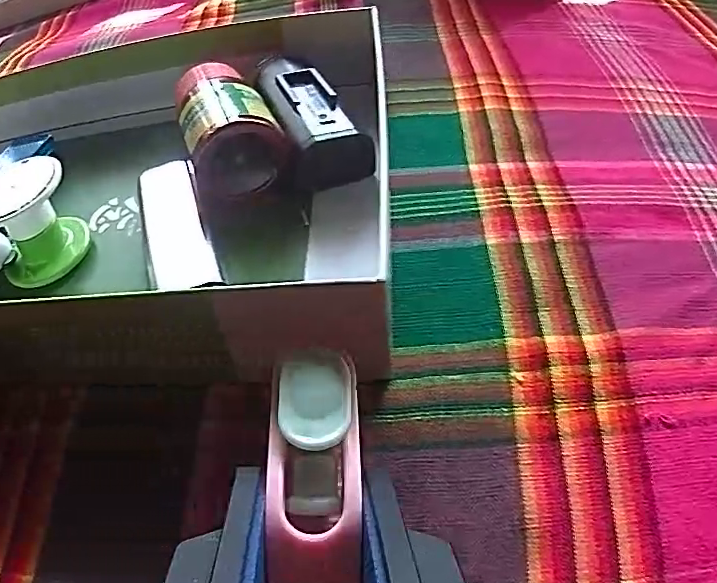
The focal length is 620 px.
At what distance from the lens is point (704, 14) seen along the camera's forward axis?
1.006 feet

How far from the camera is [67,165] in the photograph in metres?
0.236

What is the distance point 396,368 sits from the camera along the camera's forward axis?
0.153 meters

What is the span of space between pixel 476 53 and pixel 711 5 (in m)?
0.196

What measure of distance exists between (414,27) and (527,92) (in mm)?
86

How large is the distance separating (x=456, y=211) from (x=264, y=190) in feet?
0.205

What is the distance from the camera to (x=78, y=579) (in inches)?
4.73

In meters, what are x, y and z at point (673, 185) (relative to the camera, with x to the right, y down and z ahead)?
(0.111, -0.038, 0.193)

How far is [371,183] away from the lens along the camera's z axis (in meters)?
0.202

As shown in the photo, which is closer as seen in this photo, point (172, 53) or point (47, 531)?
point (47, 531)

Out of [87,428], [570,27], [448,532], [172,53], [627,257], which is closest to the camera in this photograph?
[448,532]

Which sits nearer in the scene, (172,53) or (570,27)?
(172,53)

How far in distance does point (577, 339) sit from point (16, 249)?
18.0 cm

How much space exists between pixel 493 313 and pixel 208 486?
0.085m

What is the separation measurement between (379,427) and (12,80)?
23.0 cm

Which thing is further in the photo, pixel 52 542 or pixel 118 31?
pixel 118 31

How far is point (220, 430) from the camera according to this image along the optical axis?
14.6cm

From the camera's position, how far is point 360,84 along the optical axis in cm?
24.5

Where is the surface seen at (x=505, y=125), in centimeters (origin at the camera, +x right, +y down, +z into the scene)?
(5.6, -6.3, 22.3)

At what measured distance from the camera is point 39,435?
0.148 m

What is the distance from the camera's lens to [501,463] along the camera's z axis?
0.436 feet

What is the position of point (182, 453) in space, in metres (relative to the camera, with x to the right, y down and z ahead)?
(-0.043, 0.039, 0.142)

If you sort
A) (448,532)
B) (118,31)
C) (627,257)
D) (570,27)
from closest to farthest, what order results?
(448,532) → (627,257) → (570,27) → (118,31)
